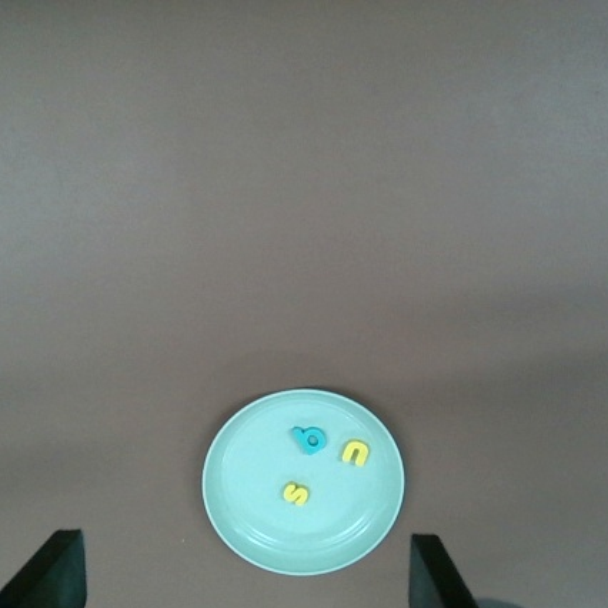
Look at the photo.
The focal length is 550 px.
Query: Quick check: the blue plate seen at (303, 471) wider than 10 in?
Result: No.
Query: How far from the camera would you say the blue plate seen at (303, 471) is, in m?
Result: Roughly 0.560 m from the viewpoint.
